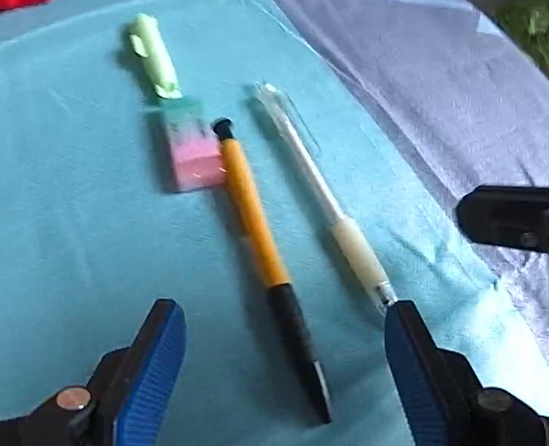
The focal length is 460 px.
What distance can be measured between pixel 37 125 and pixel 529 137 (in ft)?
0.879

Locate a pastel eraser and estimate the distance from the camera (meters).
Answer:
(190, 152), 0.190 meters

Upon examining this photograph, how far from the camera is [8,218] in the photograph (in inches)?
6.93

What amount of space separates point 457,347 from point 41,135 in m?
0.209

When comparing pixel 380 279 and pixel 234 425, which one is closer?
pixel 234 425

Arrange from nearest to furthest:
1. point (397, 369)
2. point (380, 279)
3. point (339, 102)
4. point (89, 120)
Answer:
point (397, 369) < point (380, 279) < point (89, 120) < point (339, 102)

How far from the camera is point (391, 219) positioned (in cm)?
19.5

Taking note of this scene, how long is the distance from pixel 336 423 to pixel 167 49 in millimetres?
203

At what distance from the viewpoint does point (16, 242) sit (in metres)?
0.171

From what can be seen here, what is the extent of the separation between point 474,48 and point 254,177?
18.5 cm

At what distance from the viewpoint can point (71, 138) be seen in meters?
0.200

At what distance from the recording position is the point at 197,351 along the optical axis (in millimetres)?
159

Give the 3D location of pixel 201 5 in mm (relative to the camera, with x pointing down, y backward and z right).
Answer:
(-133, -256, -46)

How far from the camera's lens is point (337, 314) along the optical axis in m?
0.171

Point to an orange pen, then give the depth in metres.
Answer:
[268,264], 0.171 metres

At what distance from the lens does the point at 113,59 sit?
0.747 feet

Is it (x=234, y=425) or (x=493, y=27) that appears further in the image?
(x=493, y=27)

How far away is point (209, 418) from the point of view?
0.482ft

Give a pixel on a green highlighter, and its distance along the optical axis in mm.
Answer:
(154,57), 217 mm

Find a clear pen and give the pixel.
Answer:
(328, 200)

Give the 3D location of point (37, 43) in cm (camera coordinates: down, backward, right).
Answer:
(-10.3, -22.9, -14.1)
